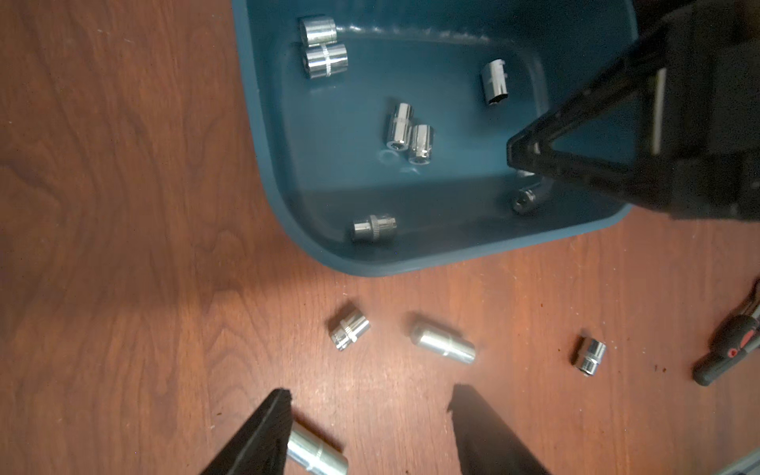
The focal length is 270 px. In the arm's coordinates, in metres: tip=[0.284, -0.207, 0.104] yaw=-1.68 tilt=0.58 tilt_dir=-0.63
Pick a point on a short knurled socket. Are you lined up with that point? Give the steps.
Short knurled socket: pixel (376, 228)
Spot straight below the gripper: (337, 327)
Gap right in the picture: about 0.024 m
Gap up in the picture: about 0.060 m
Picture right, in the arm's axes = (cos(yaw), sin(yaw)) = (cos(-1.68), sin(-1.68)) = (-0.109, -0.994)
Picture up, in the arm's axes = (-sin(yaw), cos(yaw)) = (0.994, -0.109)
Move = gap right * picture right + gap up * picture up = 0.024 * (-0.109, -0.994) + 0.060 * (0.994, -0.109) = (0.057, -0.030) m
Goal = tip + move = (0.284, -0.207) + (0.057, -0.030) = (0.341, -0.237) m
Length of the move = sqrt(0.057^2 + (-0.030)^2) = 0.064 m
Lined up (within 0.02 m)? 0.064 >= 0.02, so no
